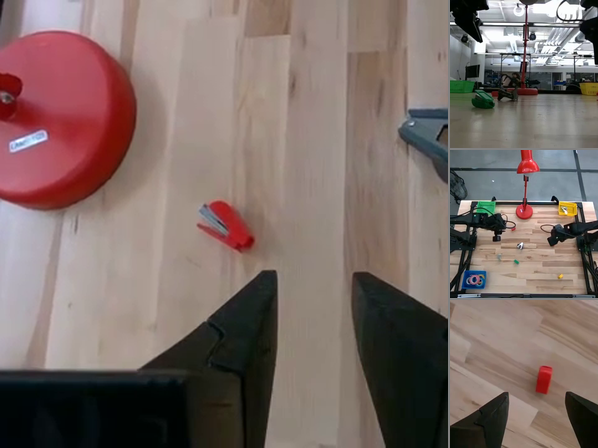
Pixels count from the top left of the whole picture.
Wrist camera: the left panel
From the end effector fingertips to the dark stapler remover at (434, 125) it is 20.4 cm.
